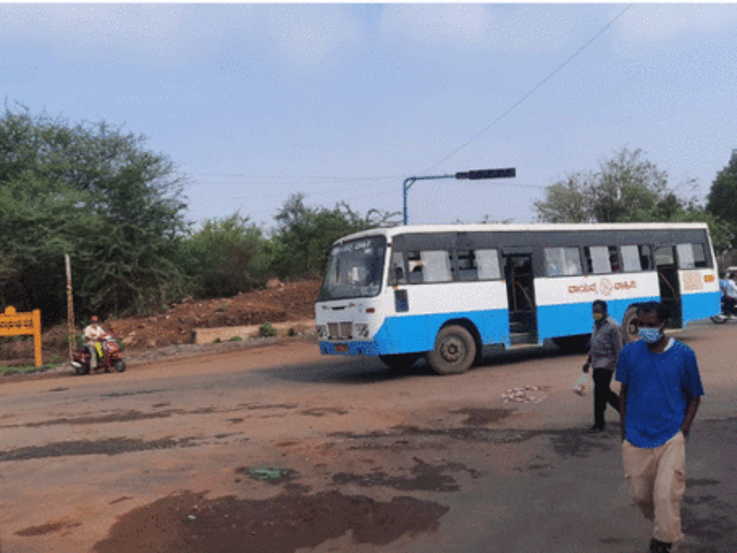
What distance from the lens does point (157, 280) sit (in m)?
25.9

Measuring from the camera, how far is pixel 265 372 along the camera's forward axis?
1473cm

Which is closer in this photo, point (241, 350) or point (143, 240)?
point (241, 350)

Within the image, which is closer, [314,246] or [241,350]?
[241,350]

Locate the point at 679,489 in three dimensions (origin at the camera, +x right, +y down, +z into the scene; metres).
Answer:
(1.82, 1.25, 4.13)

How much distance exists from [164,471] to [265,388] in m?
5.63

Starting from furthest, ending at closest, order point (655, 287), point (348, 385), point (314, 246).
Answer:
point (314, 246), point (655, 287), point (348, 385)

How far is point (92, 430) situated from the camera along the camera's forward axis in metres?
8.91

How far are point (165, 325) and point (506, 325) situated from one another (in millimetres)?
13878

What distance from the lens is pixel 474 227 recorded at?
13.9 meters

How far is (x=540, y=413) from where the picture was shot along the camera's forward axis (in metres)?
8.93

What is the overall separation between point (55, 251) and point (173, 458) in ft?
61.5

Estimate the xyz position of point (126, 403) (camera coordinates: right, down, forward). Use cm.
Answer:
(-389, 204, 1128)

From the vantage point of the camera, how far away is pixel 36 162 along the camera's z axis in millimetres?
26055

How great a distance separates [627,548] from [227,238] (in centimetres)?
2768

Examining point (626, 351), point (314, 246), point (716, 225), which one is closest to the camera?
point (626, 351)

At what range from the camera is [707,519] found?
4.86 meters

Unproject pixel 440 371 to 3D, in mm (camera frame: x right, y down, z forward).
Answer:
(1322, 1741, 12924)

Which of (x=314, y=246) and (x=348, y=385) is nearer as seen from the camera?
(x=348, y=385)

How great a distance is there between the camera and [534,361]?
49.0 feet

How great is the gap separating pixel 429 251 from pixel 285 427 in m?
5.56

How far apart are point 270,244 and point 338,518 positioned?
28.3 m

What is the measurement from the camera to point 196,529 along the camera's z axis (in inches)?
193
